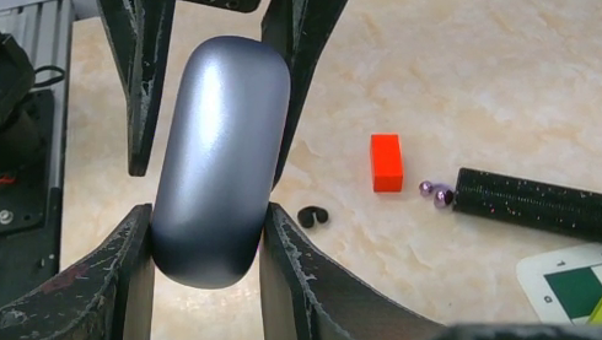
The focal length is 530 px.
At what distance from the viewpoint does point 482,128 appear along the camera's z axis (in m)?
0.550

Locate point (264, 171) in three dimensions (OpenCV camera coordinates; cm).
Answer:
(-0.8, 0.0, 11.9)

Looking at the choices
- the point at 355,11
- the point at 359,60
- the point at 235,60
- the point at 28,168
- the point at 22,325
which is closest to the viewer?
the point at 22,325

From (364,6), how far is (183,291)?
1.402ft

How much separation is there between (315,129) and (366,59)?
0.398ft

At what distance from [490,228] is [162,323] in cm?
28.7

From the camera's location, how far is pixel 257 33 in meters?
0.658

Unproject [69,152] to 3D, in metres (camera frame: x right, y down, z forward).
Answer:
(-0.251, -0.018, 0.548)

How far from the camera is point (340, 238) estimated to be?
476mm

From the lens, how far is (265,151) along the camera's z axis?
11.8 centimetres

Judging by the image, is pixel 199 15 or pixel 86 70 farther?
pixel 199 15

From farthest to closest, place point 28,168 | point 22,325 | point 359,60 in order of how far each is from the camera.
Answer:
point 359,60, point 28,168, point 22,325

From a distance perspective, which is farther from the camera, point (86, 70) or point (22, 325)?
point (86, 70)

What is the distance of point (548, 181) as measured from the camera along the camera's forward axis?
1.664 ft

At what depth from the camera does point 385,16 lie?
26.24 inches

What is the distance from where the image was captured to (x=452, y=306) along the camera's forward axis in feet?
1.435

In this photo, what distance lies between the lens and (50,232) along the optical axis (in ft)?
1.580

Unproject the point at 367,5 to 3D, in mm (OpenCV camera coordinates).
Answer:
(83, -209, 683)

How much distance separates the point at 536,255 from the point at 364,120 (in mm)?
200

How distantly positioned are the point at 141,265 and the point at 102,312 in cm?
2.0

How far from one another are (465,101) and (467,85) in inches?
0.99

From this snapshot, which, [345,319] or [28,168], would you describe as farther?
[28,168]

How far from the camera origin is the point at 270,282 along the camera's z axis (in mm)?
94
